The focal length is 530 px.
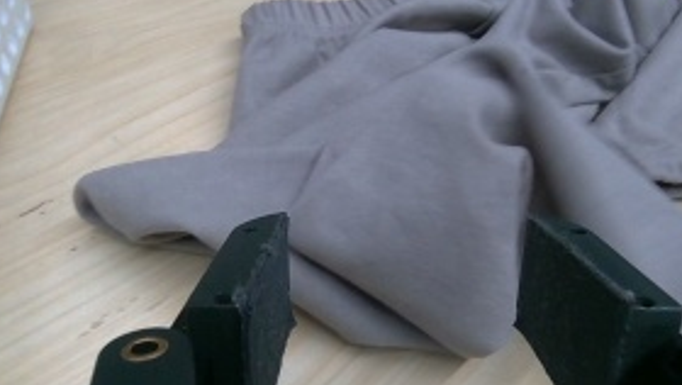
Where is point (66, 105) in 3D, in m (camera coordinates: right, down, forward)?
(-0.125, -0.039, 0.247)

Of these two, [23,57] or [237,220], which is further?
[23,57]

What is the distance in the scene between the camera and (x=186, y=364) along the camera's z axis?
2.51 inches

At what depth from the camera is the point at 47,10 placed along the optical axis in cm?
29.3

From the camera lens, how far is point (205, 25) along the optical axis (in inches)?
11.86

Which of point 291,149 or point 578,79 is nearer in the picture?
point 291,149

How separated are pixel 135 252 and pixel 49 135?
76mm

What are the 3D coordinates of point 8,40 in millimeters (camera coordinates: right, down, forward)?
(-147, -67, 242)

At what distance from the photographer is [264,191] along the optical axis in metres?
0.193

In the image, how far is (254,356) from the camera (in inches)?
2.95

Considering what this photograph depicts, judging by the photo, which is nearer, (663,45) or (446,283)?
(446,283)

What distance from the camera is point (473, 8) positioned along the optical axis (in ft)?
0.922

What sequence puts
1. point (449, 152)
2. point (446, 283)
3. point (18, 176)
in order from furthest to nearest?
point (18, 176)
point (449, 152)
point (446, 283)

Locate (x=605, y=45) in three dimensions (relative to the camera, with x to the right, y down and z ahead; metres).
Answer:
(0.138, -0.077, 0.274)

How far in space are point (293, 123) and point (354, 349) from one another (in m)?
0.095

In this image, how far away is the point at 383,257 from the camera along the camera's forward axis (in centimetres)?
16.9

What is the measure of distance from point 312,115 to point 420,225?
7.6cm

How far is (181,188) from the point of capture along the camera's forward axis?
18.8cm

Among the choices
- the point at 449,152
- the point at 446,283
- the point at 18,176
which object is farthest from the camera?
the point at 18,176

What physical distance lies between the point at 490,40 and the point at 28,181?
0.212 metres

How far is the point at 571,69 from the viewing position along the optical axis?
27.7 cm

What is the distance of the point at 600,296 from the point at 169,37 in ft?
0.882

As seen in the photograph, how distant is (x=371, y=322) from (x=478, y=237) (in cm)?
4.6
